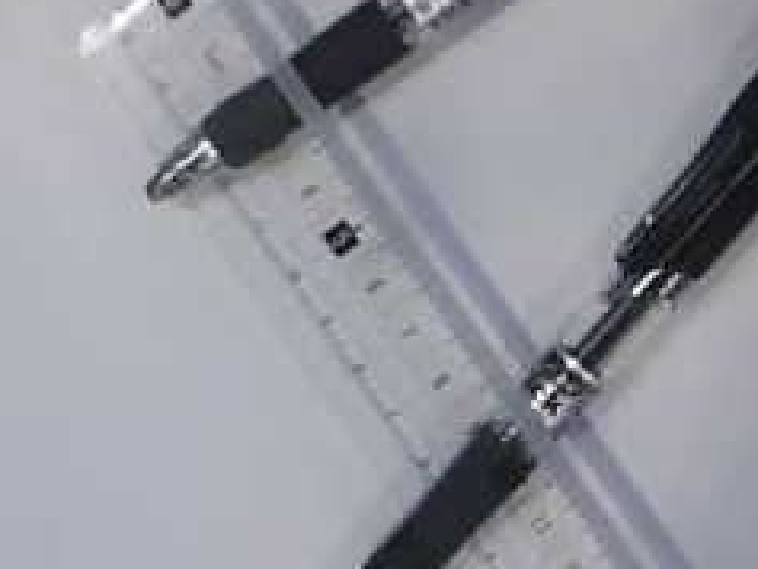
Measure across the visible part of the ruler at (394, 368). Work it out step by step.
True span ≈ 3.5 cm
Edges: (339, 408), (493, 299)
Span in the image = √((493 - 339)² + (408 - 299)²) = 189 px
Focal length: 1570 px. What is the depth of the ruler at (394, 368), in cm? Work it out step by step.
Depth = focal length × true span / span in the image = 1570 × 3.5 / 189 = 29.1 cm
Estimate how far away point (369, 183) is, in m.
0.279
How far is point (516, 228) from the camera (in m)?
0.279
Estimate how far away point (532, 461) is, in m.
0.275
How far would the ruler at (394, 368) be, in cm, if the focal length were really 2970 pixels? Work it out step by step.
Depth = focal length × true span / span in the image = 2970 × 3.5 / 189 = 55.0 cm
